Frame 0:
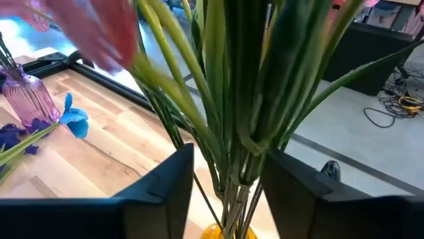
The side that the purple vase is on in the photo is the left.
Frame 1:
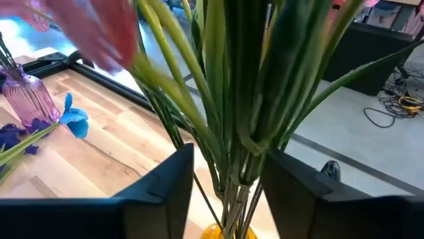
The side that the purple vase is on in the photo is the left.
